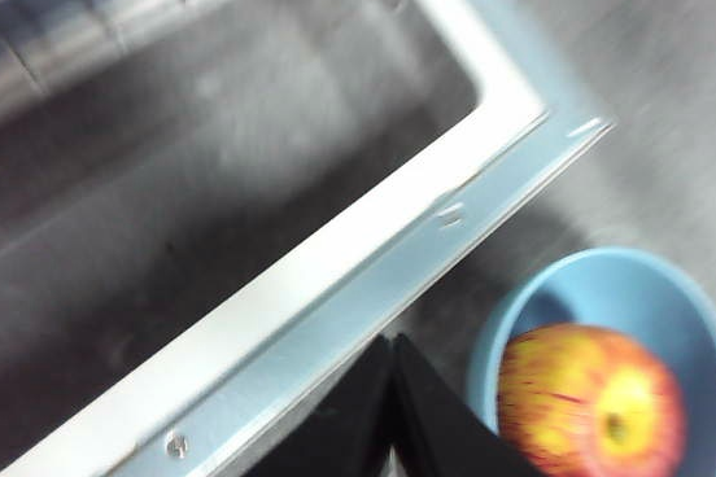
The bowl at x=642, y=287 closer than 40 centimeters to the fingertips? Return a boolean.

True

